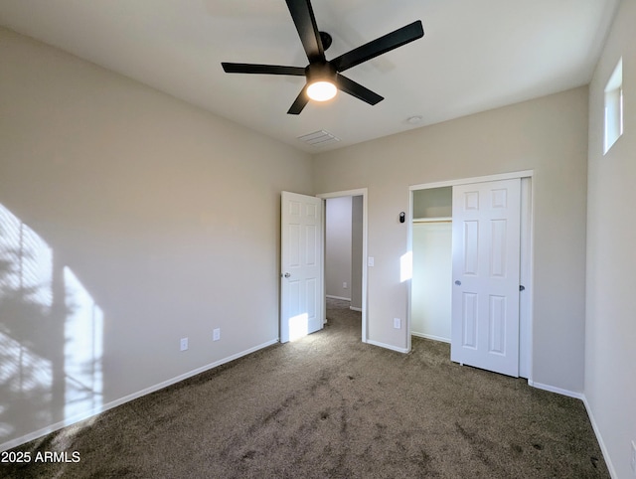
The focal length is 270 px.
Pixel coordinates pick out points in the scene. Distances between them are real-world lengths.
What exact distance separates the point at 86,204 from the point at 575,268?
13.7ft

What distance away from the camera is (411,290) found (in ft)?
12.4

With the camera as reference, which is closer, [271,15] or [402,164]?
[271,15]

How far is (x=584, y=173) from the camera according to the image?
2420mm

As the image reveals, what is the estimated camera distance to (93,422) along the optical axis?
2.11 metres

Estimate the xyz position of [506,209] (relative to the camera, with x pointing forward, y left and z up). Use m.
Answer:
(2.83, -1.94, 0.31)

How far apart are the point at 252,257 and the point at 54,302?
185cm

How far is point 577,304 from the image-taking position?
2.45m

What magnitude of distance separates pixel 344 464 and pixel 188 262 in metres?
2.19

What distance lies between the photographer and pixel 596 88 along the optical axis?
2.16 metres

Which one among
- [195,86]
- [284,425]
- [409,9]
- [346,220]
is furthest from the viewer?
[346,220]

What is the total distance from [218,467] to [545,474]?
6.57 feet

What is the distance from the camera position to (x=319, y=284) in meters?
4.30

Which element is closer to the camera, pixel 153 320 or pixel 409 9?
pixel 409 9

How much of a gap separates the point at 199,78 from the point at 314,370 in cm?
304

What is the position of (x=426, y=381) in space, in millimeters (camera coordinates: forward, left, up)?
(2758, -1093, -1422)

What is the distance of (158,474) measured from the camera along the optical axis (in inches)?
65.2

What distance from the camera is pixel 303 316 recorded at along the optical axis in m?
4.01

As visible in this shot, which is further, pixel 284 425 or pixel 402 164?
pixel 402 164

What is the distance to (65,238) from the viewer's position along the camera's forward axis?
2.06 meters

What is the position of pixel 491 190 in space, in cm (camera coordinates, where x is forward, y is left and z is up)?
(290, -183, 52)

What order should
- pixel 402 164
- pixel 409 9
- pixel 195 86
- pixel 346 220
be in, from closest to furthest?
pixel 409 9, pixel 195 86, pixel 402 164, pixel 346 220

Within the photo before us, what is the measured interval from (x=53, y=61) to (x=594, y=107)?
13.8 ft
